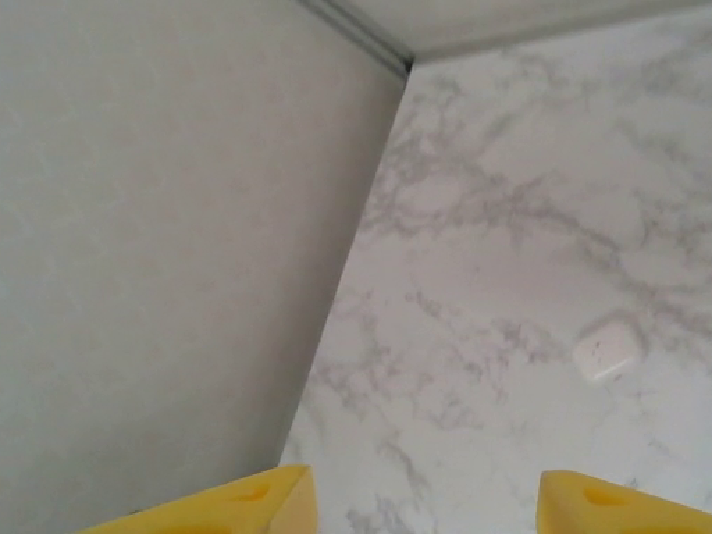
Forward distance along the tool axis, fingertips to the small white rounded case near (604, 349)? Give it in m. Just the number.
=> 0.319
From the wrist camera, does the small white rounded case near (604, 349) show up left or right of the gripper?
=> right
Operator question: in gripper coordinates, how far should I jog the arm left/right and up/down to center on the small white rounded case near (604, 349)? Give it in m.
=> right: 0.147 and down: 0.177
